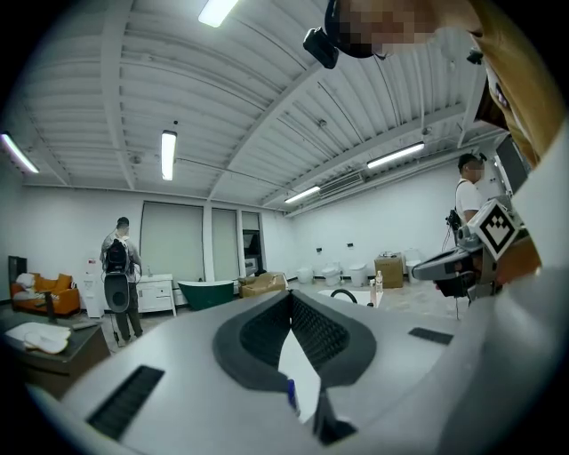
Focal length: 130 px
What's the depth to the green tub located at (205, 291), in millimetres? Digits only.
2348
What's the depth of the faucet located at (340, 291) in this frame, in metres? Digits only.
0.742
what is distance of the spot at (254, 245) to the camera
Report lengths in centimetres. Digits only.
430.3
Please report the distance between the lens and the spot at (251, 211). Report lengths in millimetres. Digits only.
4303
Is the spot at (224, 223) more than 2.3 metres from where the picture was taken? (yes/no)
Yes
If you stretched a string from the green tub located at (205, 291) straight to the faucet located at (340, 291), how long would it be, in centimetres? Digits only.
269.7
